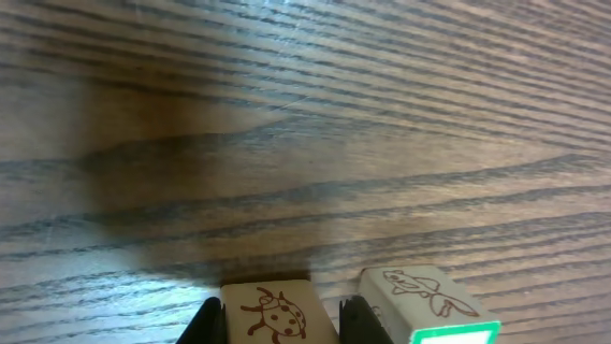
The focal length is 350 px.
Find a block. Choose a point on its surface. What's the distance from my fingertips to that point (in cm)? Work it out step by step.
Where the fingertips would meet: pixel (276, 317), depth ≈ 9.5 cm
Block: pixel (284, 343), depth ≈ 8.3 cm
Forward = object depth − fingertip depth = 8.3 − 9.5 = -1.2 cm
Right of the fingertips ≈ 0.2 cm
Down from the fingertips ≈ 0.2 cm
Straight-line distance = √(forward² + right² + down²) = √((-1.2)² + 0.2² + 0.2²) = 1.2 cm
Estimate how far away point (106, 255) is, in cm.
9.5
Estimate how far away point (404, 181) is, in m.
0.110
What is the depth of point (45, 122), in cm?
8.0
